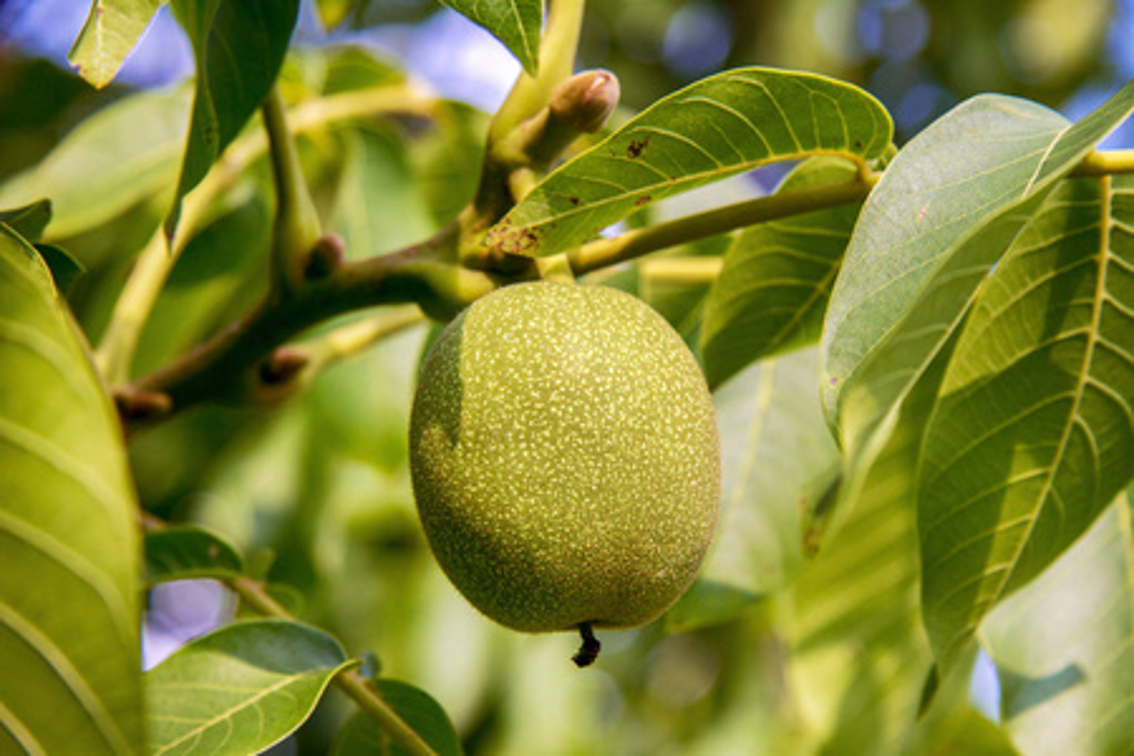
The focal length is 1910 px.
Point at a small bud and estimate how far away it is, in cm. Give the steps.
Location: (585, 102)
Opposite edges: (555, 119), (616, 79)
Size in the image = sqrt((616 - 555)**2 + (119 - 79)**2) = 73 px
Actual size ~ 1.1 cm
Distance = focal length * actual size / size in the image = 1910 * 1.1 / 73 = 28.8 cm
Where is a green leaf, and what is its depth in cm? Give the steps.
Location: (694, 149)
Opposite edges: (487, 240), (865, 94)
Size in the image = sqrt((865 - 487)**2 + (240 - 94)**2) = 405 px
Actual size ~ 5.6 cm
Distance = focal length * actual size / size in the image = 1910 * 5.6 / 405 = 26.4 cm
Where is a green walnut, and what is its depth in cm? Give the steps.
Location: (563, 459)
Opposite edges: (527, 283), (593, 656)
Size in the image = sqrt((593 - 527)**2 + (656 - 283)**2) = 379 px
Actual size ~ 5.1 cm
Distance = focal length * actual size / size in the image = 1910 * 5.1 / 379 = 25.7 cm
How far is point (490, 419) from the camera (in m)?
0.255
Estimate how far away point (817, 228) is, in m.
0.297
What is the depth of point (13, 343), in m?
0.199
